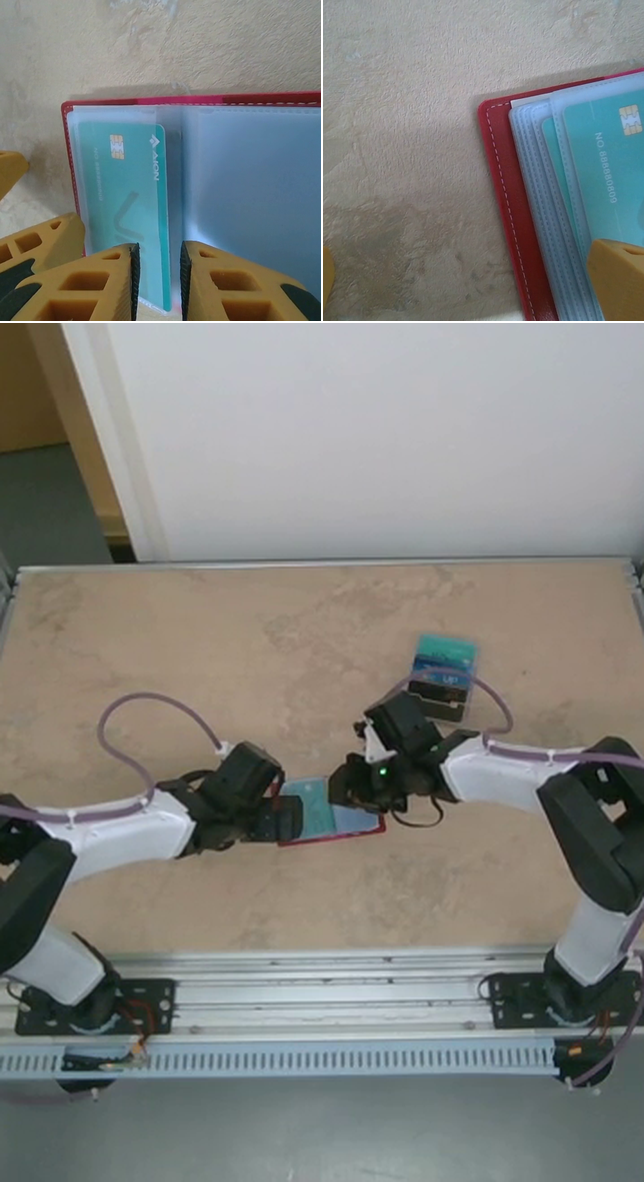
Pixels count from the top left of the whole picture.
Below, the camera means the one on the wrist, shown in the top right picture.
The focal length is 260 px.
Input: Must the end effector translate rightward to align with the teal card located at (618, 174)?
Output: Yes.
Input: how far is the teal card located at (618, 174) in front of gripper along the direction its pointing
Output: About 17 mm.
